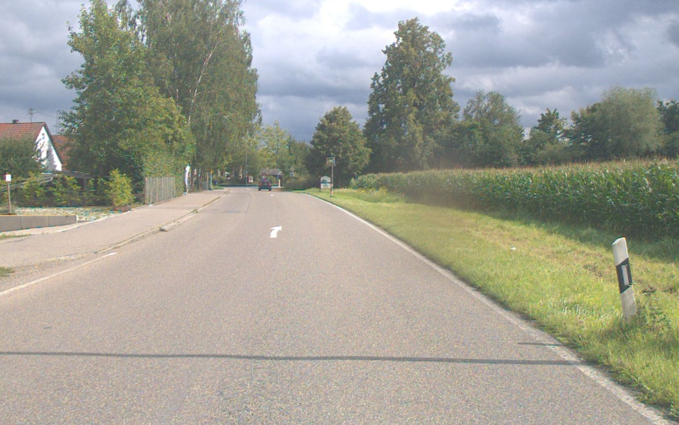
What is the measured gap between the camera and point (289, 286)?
12234 mm

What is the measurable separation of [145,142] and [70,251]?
73.4 ft

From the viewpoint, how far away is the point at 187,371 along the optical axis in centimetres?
675

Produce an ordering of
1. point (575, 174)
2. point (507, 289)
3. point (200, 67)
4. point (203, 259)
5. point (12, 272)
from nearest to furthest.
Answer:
point (507, 289), point (12, 272), point (203, 259), point (575, 174), point (200, 67)

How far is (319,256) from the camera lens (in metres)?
17.0

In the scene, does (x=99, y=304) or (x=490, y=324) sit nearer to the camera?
(x=490, y=324)

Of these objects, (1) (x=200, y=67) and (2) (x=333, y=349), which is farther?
(1) (x=200, y=67)

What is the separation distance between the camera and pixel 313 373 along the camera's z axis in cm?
680

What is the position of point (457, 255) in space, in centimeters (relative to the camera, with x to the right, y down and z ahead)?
(223, 78, 1586)

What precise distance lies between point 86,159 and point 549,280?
3360cm

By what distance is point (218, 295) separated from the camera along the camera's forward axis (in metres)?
11.3

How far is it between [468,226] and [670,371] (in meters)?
20.7

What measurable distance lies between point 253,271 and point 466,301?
14.8 ft

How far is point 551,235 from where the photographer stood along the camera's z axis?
23818 millimetres

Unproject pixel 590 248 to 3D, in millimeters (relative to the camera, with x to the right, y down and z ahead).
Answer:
(6008, 803, 20069)

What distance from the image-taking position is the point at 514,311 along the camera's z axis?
10.0m

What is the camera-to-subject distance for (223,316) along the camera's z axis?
9.44 metres

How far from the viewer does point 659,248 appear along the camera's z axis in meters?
17.9

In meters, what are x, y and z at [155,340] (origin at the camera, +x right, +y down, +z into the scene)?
(-1.75, 1.16, 8.03)

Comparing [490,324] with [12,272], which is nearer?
[490,324]

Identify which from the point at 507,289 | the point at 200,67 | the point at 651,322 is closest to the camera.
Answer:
the point at 651,322

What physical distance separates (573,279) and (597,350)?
17.7 feet

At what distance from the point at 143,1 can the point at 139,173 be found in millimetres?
35878
